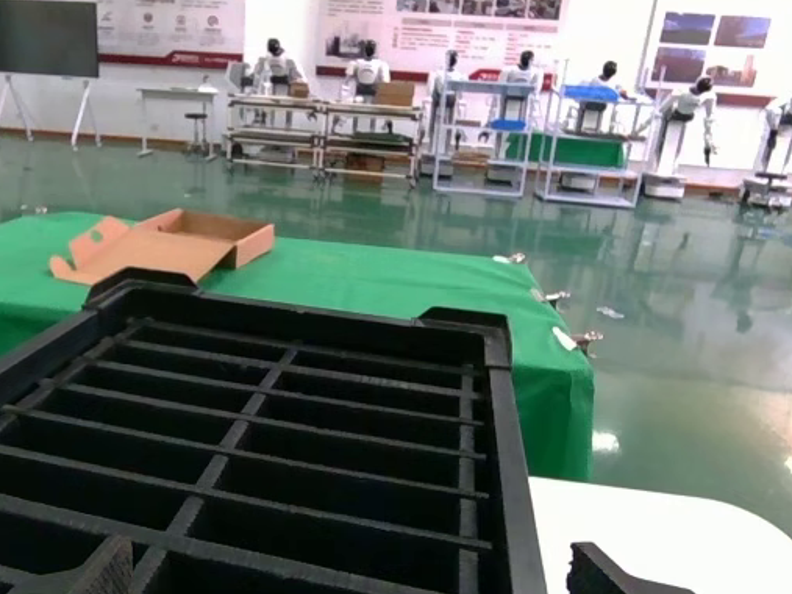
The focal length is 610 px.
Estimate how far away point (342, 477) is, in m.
0.33
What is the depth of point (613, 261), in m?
3.72
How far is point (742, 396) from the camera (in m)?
2.24
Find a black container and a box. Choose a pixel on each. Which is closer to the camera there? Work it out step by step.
Black container: at (311, 475), depth ≈ 33.8 cm
Box: at (178, 241), depth ≈ 122.3 cm
Depths: 33.8 < 122.3
Closer: black container
